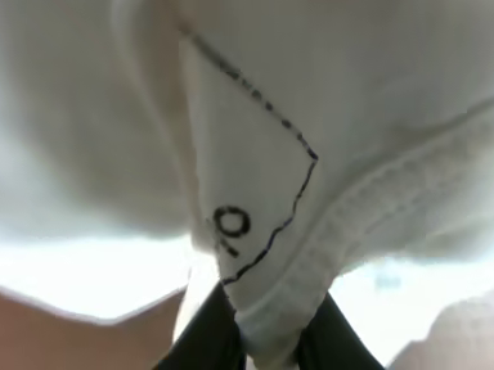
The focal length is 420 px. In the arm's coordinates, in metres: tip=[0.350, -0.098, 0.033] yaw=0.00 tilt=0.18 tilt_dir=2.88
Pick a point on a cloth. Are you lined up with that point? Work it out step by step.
Cloth: pixel (351, 108)
Going straight down, the gripper lands at: (285, 189)
Gap right in the image ≈ 0.019 m
Gap up in the image ≈ 0.030 m
Image right, in the arm's axes = (cos(yaw), sin(yaw)) = (cos(0.00), sin(0.00)) = (1.000, 0.000)
Image up, in the arm's axes = (-sin(yaw), cos(yaw)) = (0.000, 1.000)
Move = gap right × image right + gap up × image up = 0.019 × (1.000, 0.000) + 0.030 × (0.000, 1.000) = (0.019, 0.030) m
Goal = tip + move = (0.350, -0.098) + (0.019, 0.030) = (0.369, -0.068) m
Length of the move = √(0.019² + 0.030²) = 0.036 m
Lined up (within 0.02 m)? 0.036 ≥ 0.02, so no
